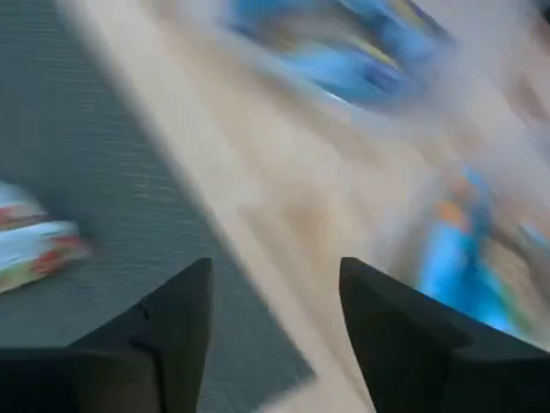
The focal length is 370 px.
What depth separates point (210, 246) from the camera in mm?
279

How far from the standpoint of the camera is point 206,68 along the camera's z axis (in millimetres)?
284

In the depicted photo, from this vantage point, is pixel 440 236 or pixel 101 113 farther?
pixel 101 113

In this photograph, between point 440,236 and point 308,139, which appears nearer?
point 440,236

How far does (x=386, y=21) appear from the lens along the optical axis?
25.3 cm

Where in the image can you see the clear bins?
(464, 270)

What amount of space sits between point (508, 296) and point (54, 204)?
0.342m

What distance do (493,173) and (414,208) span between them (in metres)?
0.058

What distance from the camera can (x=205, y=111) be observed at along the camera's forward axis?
0.283 meters

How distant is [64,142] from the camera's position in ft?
0.943

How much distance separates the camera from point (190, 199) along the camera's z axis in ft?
0.922

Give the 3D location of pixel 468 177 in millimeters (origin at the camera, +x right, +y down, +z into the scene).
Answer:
(133, -20, 271)

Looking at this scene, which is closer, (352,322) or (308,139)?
(352,322)

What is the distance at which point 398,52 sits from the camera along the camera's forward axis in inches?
9.93

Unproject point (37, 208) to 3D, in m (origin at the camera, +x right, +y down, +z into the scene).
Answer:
(-0.194, 0.001, 0.287)

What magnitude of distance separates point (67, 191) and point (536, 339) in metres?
0.359

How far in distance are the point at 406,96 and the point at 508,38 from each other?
0.078m

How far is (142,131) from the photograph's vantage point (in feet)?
0.934
